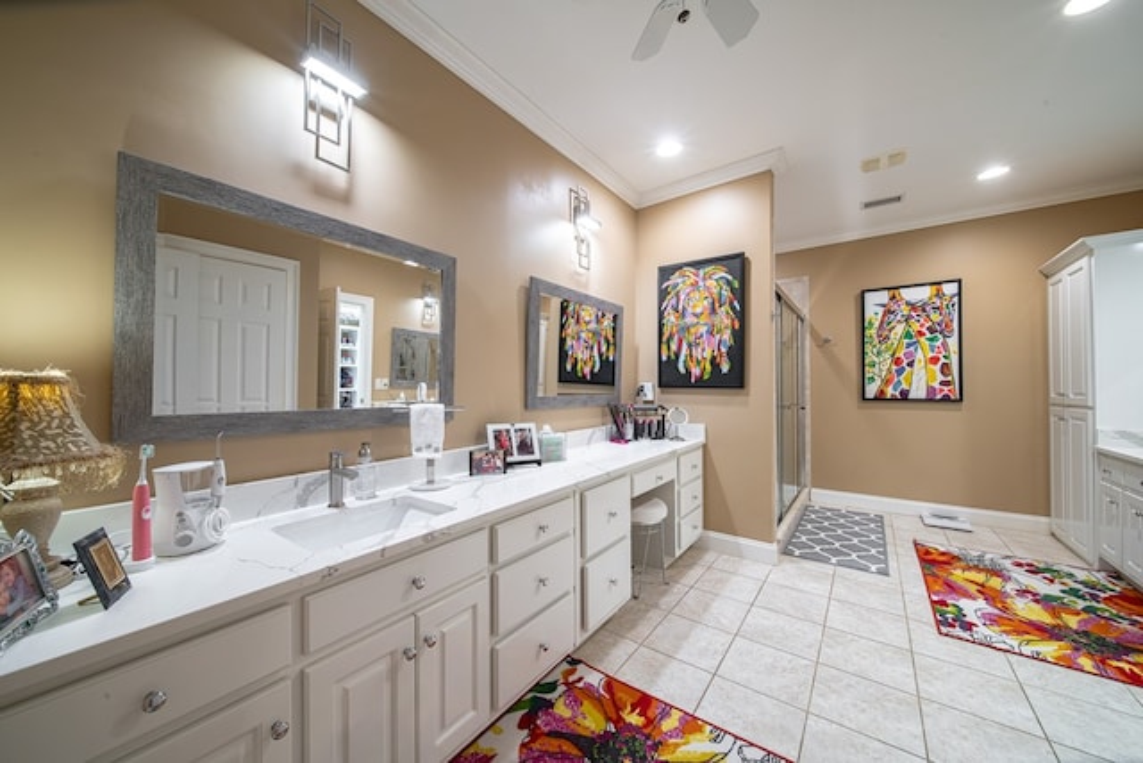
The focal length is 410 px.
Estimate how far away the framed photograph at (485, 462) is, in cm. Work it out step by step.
Opposite edges: (468, 462), (506, 462)
Actual span ≈ 18.2 cm
Span in the image = 506 - 468 = 38 px
Distance = focal length × actual span / span in the image = 410 × 18.2 / 38 = 196.4 cm
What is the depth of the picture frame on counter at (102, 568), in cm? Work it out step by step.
Opposite edges: (86, 534), (119, 600)
Actual span ≈ 14.1 cm
Span in the image = √((119 - 86)² + (600 - 534)²) = 74 px
Distance = focal length × actual span / span in the image = 410 × 14.1 / 74 = 78.1 cm
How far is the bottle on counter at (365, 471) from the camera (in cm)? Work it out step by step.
Opposite edges: (364, 442), (364, 500)
Actual span ≈ 21.7 cm
Span in the image = 500 - 442 = 58 px
Distance = focal length × actual span / span in the image = 410 × 21.7 / 58 = 153.4 cm
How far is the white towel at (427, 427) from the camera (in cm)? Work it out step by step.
Opposite edges: (427, 402), (427, 457)
Actual span ≈ 22.4 cm
Span in the image = 457 - 402 = 55 px
Distance = focal length × actual span / span in the image = 410 × 22.4 / 55 = 167.0 cm
